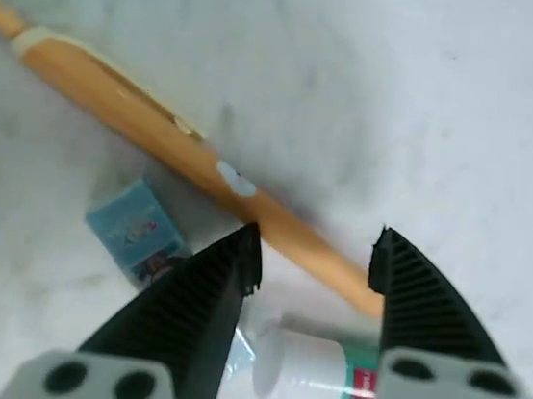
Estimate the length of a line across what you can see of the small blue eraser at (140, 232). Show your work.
Actual size ≈ 2.0 cm
Edge pixels: (110, 253), (167, 215)
Apparent size = √((167 − 110)² + (253 − 215)²) = 69 px
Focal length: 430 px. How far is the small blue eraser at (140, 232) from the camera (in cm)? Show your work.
Distance = focal length × actual size ÷ apparent size = 430 × 2.0 ÷ 69 = 12.5 cm
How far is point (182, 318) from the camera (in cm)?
9.5
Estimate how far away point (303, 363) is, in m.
0.153
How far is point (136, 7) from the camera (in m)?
0.136
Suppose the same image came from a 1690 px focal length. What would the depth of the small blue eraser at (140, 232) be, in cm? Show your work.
Distance = focal length × actual size ÷ apparent size = 1690 × 2.0 ÷ 69 = 49.0 cm
